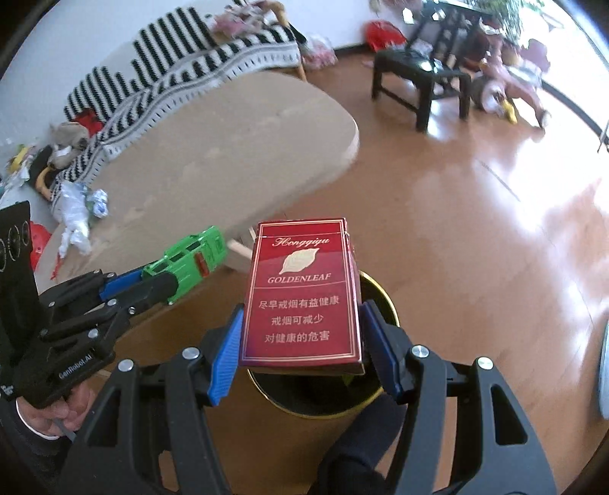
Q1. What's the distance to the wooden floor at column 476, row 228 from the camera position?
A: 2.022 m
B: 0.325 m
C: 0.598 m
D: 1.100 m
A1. C: 0.598 m

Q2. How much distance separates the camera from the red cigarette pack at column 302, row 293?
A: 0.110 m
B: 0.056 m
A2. A: 0.110 m

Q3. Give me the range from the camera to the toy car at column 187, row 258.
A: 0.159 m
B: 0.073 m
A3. A: 0.159 m

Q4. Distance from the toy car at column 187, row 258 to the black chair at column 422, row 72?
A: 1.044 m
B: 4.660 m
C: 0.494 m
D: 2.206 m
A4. A: 1.044 m

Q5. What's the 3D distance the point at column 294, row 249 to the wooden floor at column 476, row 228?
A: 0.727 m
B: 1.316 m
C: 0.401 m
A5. A: 0.727 m

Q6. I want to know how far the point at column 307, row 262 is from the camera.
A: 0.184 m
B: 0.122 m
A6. B: 0.122 m

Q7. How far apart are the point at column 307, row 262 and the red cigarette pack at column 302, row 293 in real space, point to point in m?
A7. 0.018 m.

